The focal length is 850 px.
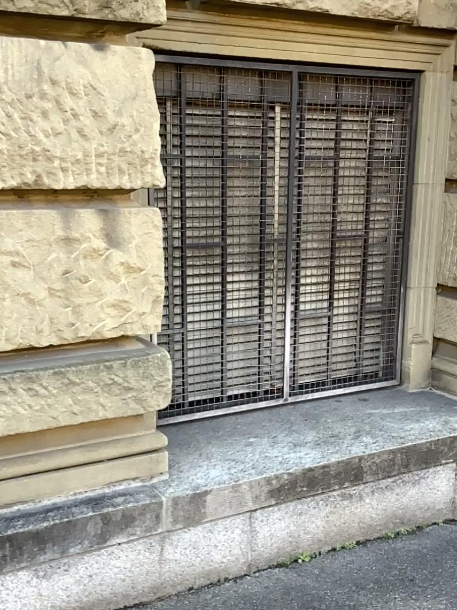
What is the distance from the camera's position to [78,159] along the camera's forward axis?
108 inches

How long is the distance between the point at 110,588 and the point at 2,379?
33.0 inches

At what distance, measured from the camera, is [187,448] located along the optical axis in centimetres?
350

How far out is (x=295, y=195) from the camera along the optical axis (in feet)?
12.8

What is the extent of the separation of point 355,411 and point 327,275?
0.67m

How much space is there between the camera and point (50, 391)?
2804 millimetres

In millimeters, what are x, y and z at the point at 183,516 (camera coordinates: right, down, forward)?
(-164, 763, 3057)

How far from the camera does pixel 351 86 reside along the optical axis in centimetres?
390

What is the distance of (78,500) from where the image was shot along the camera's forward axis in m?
2.92

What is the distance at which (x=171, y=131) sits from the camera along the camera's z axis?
355 centimetres

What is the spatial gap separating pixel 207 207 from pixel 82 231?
0.98 meters

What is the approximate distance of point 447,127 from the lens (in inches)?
154

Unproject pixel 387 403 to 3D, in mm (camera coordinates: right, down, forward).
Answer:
(767, 477, 4059)

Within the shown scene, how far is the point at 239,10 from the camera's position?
11.0 ft

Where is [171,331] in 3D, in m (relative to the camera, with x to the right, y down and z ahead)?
(-0.25, 0.12, 3.73)
